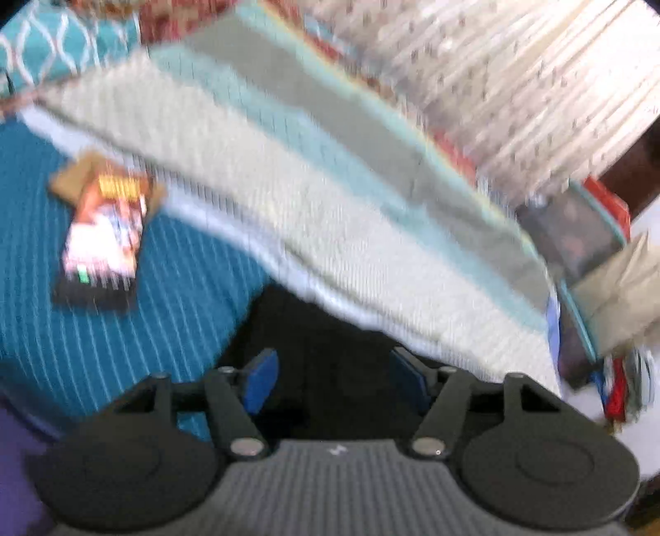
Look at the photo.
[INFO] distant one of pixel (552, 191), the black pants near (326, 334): pixel (552, 191)
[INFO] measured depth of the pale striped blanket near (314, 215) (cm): 42.5
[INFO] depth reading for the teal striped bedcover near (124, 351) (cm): 17.8
